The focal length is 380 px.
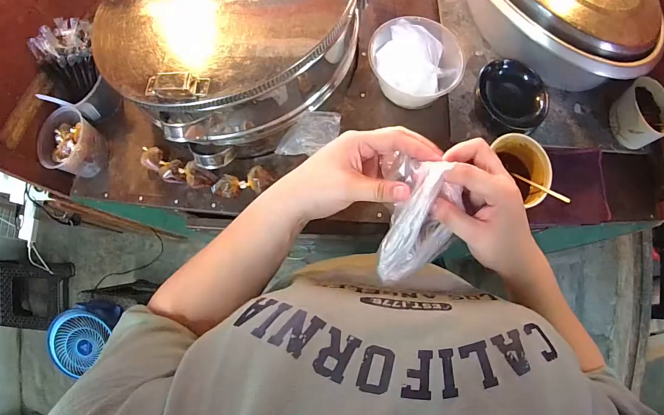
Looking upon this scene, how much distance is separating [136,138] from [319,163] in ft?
1.458

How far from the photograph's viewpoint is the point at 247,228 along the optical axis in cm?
33.7

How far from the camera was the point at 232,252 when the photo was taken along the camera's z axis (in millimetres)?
338

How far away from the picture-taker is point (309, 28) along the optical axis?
0.404 metres

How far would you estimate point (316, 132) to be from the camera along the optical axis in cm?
44.7

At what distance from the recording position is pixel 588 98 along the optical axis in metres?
0.553

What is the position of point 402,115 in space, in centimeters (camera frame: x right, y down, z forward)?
(11.6, -14.8, 58.7)

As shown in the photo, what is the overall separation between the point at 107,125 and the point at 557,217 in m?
0.816

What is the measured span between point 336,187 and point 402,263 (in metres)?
0.084

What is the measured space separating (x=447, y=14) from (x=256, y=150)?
0.429 m

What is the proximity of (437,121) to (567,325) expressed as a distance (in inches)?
15.04

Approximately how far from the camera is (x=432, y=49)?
1.681ft

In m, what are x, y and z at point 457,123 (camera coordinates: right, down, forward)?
(0.206, -0.134, 0.575)

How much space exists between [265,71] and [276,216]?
17.4 centimetres

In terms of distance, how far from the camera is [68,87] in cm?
51.5

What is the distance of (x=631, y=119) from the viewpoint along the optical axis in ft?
1.549

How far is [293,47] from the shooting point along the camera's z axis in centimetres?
40.0

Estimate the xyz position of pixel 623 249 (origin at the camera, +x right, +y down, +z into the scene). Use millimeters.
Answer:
(825, 148, 821)
